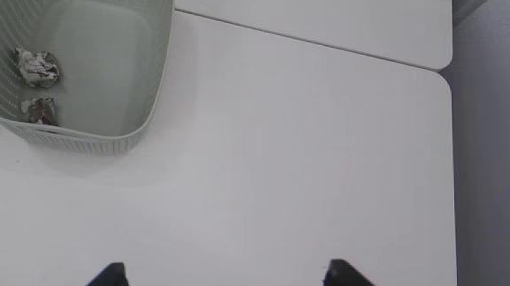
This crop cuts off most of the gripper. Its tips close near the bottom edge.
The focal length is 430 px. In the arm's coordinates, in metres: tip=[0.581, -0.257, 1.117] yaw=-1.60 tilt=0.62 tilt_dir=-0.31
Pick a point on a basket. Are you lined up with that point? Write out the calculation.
Basket: pixel (106, 33)
Where the gripper would land if lowered vertically: (154, 262)
Error right in the image: about -0.058 m
Error up in the image: about 0.255 m
Image right, in the arm's axes = (cos(yaw), sin(yaw)) = (cos(-1.60), sin(-1.60)) = (-0.029, -1.000)
Image up, in the arm's axes = (-sin(yaw), cos(yaw)) = (1.000, -0.029)
Move = error right * image right + error up * image up = -0.058 * (-0.029, -1.000) + 0.255 * (1.000, -0.029) = (0.257, 0.051) m
Target = tip + move = (0.581, -0.257) + (0.257, 0.051) = (0.838, -0.206) m
Distance to move = sqrt(0.257^2 + 0.051^2) = 0.262 m
Lined up (within 0.02 m)? 0.262 >= 0.02, so no
